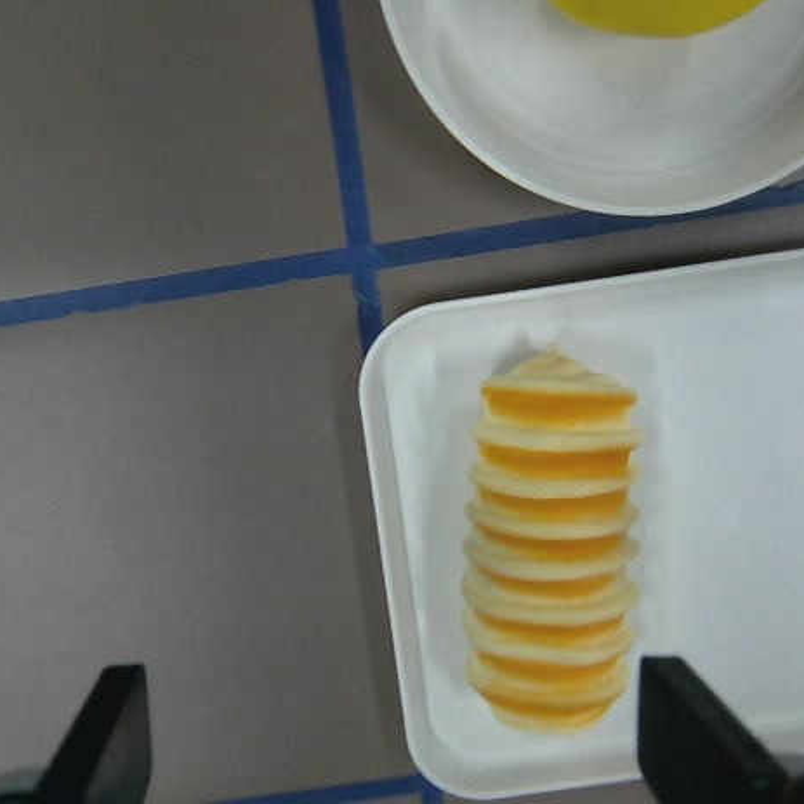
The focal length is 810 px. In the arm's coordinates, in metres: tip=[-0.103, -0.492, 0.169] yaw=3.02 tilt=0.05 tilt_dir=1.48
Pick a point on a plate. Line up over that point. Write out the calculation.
Plate: at (751, 356)
Where the gripper would land: (357, 459)
Error right in the image ~ 0.159 m
Error up in the image ~ 0.040 m
Image right, in the arm's axes = (cos(yaw), sin(yaw)) = (cos(3.02), sin(3.02)) = (-0.993, 0.121)
Image up, in the arm's axes = (-sin(yaw), cos(yaw)) = (-0.121, -0.993)
Move = error right * image right + error up * image up = 0.159 * (-0.993, 0.121) + 0.040 * (-0.121, -0.993) = (-0.163, -0.020) m
Target = tip + move = (-0.103, -0.492) + (-0.163, -0.020) = (-0.266, -0.512) m
Distance to move = sqrt((-0.163)**2 + (-0.020)**2) = 0.164 m
Lined up to begin with (within 0.02 m)? 0.164 >= 0.02, so no
